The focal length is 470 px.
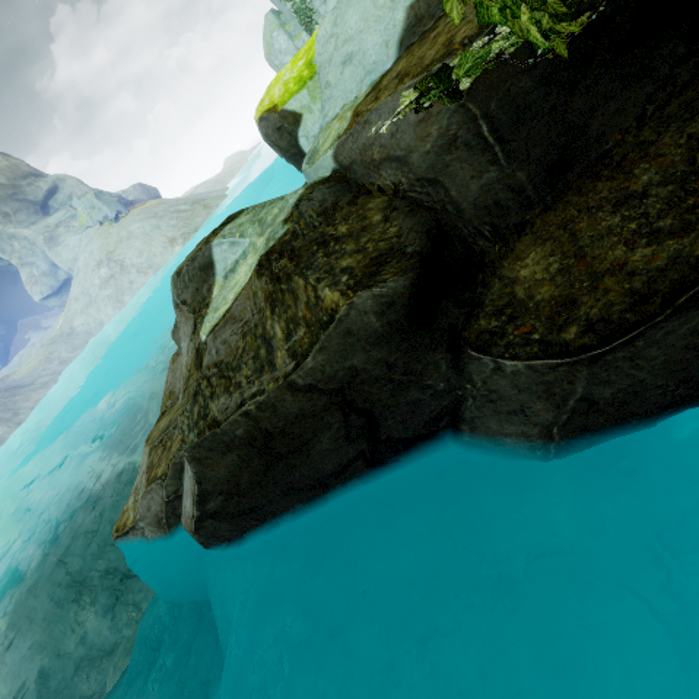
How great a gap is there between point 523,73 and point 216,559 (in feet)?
18.5

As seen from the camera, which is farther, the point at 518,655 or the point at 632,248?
the point at 518,655

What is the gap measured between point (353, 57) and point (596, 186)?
3132 mm

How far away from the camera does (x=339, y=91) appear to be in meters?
5.17

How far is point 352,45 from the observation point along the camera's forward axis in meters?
4.76

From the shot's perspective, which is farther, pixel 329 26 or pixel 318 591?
pixel 329 26

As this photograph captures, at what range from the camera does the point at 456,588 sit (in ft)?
11.2

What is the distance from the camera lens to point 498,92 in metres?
3.10

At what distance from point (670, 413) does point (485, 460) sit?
4.04 feet

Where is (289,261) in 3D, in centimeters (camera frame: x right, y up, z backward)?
(-53, 76, -395)

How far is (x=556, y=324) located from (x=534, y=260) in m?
0.54

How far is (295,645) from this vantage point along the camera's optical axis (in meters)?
3.98

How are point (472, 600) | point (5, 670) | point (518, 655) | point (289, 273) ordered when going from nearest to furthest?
point (518, 655), point (472, 600), point (289, 273), point (5, 670)

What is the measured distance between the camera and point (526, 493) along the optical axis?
3558mm

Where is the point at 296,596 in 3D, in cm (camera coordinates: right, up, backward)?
(-50, -220, -433)

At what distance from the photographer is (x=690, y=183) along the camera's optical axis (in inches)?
102

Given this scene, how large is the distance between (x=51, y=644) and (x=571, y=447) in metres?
26.1

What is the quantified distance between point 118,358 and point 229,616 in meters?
33.8

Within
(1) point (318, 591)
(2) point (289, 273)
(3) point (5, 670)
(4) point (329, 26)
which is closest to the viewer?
(2) point (289, 273)

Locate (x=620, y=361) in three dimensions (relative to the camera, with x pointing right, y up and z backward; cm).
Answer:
(138, -5, -257)

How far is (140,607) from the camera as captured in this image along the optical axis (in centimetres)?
2063

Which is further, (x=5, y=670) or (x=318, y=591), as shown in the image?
(x=5, y=670)

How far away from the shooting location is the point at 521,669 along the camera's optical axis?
2868 millimetres
